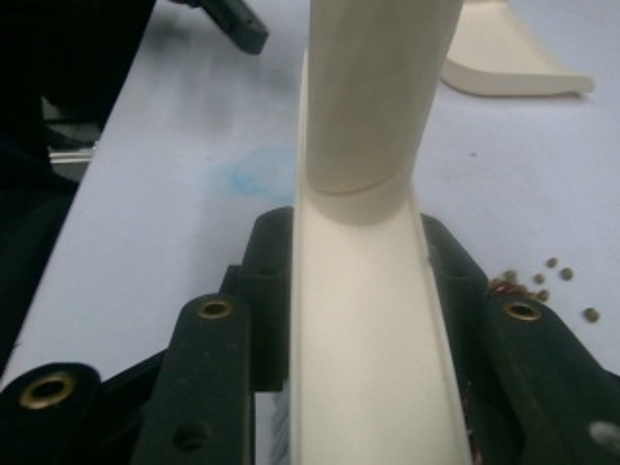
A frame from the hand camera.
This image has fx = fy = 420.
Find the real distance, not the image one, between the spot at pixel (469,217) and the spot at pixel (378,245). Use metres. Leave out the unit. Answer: 0.140
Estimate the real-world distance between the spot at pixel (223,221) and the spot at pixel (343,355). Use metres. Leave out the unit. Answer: 0.143
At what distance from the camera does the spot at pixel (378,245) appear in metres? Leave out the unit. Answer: 0.089
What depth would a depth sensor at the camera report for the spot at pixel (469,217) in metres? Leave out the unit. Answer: 0.211
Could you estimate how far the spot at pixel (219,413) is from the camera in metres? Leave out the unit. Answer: 0.051
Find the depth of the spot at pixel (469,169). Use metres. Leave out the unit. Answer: 0.238
